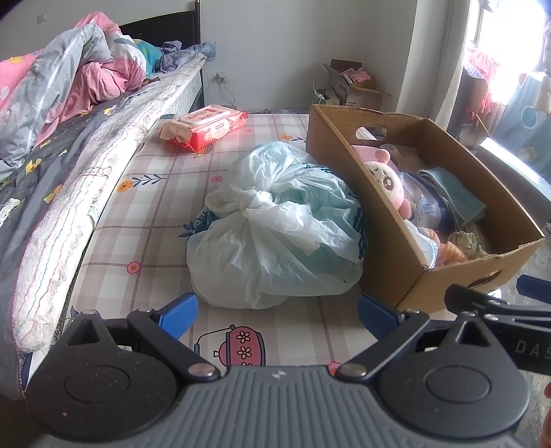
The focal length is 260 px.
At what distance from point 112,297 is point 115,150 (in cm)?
31.2

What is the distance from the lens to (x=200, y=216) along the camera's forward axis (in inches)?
14.34

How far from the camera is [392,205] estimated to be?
0.243 metres

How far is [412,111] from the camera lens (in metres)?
1.497

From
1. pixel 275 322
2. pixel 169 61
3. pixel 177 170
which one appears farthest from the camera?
pixel 169 61

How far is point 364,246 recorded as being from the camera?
0.846ft

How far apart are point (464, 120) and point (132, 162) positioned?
264.2 cm

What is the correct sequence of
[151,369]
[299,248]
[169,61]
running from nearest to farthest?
[151,369], [299,248], [169,61]

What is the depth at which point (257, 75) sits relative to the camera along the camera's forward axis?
1.742 metres

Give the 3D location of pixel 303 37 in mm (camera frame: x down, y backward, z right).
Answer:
(-1523, -1544, 192)

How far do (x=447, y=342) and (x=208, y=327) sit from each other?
9.99 inches

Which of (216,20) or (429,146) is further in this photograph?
(216,20)

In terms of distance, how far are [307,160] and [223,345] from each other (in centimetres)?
25.4

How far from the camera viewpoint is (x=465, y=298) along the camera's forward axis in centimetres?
11.9

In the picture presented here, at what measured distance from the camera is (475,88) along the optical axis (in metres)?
1.337

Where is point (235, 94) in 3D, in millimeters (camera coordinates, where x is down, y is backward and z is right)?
(-1136, -1835, -347)

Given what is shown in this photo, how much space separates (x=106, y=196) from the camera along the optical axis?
0.387 metres

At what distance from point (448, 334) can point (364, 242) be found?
19.4 centimetres

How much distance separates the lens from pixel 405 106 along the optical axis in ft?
4.825

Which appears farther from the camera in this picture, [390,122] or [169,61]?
[169,61]

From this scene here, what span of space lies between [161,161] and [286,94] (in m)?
1.745

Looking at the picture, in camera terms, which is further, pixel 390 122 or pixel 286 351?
pixel 390 122

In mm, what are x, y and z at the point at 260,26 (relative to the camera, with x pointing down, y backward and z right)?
(-1554, -1440, -133)
